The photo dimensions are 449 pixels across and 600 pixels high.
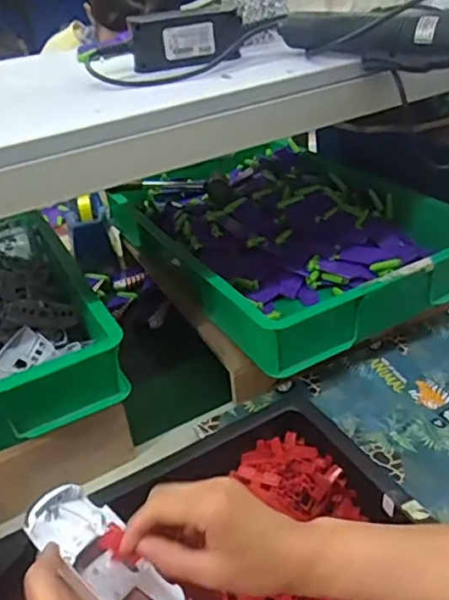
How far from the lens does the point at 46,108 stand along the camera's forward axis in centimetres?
52.8

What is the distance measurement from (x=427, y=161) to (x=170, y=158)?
1.959ft

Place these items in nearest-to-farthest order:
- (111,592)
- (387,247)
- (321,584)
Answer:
(321,584) < (111,592) < (387,247)

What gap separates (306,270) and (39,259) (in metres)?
0.378

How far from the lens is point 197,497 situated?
0.396 m

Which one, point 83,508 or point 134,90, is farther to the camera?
point 134,90

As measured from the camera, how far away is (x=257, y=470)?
1.754 feet

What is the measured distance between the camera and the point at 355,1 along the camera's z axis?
29.33 inches

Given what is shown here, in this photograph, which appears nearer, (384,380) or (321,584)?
(321,584)

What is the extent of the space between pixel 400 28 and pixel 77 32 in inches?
38.21

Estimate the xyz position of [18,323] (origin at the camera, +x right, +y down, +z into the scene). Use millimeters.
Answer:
(-233, 27, 659)

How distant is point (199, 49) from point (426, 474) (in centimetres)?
51.5

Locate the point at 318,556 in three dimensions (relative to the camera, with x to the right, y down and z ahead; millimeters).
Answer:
(64, 172, 386)

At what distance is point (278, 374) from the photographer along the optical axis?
0.637 metres

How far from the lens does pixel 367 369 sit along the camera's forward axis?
2.373ft

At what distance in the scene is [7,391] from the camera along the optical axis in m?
0.514

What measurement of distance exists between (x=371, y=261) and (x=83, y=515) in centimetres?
50.8

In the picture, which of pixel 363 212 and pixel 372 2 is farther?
pixel 363 212

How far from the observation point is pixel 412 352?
2.433 ft

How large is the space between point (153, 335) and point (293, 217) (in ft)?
0.908

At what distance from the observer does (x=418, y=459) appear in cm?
61.0

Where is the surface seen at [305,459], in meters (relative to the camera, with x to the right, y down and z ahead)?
(0.075, 0.149, 0.535)

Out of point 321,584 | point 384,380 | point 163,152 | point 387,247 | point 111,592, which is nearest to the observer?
point 321,584
